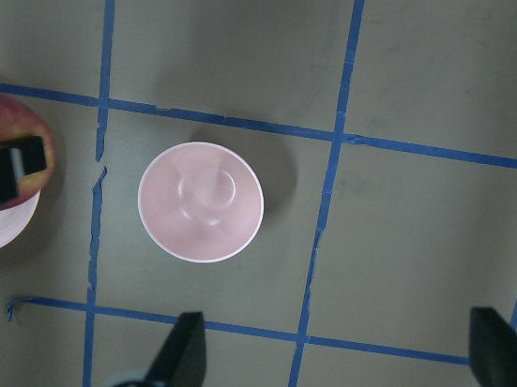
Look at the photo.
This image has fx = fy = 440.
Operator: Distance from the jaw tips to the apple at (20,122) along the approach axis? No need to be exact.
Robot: 7 in
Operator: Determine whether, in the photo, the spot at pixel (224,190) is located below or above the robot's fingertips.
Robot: Above
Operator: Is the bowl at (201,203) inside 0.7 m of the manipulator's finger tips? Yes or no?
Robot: Yes
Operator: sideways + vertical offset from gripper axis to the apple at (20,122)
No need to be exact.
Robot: Left: 9 in, up: 3 in
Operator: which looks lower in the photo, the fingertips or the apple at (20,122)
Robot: The fingertips
